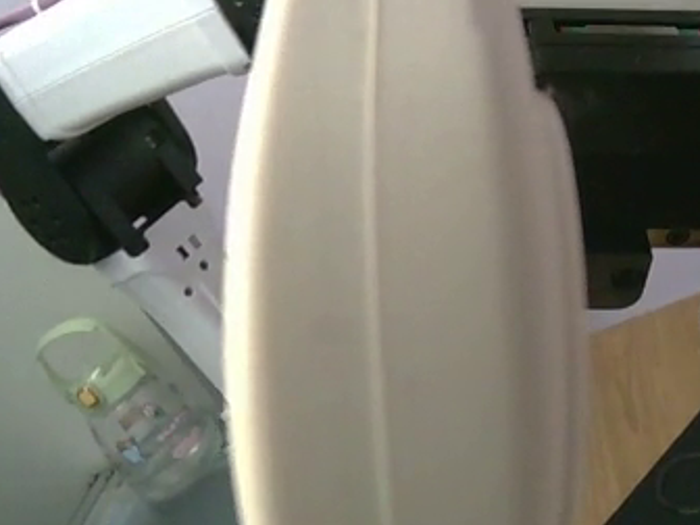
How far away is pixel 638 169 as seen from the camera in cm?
16.8

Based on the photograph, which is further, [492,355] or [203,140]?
[203,140]

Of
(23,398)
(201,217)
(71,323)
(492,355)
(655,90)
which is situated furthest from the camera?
(23,398)

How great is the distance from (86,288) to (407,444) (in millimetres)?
907

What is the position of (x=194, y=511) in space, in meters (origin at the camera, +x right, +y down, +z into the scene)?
(-0.175, 0.283, 0.937)

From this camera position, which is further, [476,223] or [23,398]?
[23,398]

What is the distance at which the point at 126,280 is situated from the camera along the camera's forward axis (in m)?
0.479

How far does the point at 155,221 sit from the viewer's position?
0.476 metres

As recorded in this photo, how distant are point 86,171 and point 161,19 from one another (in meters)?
0.141

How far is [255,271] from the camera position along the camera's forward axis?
0.050 metres

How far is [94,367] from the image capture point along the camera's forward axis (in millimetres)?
886

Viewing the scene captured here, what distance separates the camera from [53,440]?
102.7cm

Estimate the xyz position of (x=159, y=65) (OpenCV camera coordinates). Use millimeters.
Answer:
(-80, -83, 355)

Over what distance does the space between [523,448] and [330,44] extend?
28 millimetres

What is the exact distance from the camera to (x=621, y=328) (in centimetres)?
73.9

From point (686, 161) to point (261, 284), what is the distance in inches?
5.47

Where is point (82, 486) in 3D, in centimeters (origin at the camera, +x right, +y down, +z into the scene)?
(-33.9, 28.5, 105.8)

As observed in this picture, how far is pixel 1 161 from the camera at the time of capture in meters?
0.444

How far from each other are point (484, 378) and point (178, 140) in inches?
17.68

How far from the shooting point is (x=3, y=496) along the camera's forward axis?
42.83 inches

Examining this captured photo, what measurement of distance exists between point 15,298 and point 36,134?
1.812 feet

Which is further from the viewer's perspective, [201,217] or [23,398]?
[23,398]

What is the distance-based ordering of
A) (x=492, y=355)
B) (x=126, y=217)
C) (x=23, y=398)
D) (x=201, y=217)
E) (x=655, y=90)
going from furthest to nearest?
(x=23, y=398)
(x=201, y=217)
(x=126, y=217)
(x=655, y=90)
(x=492, y=355)
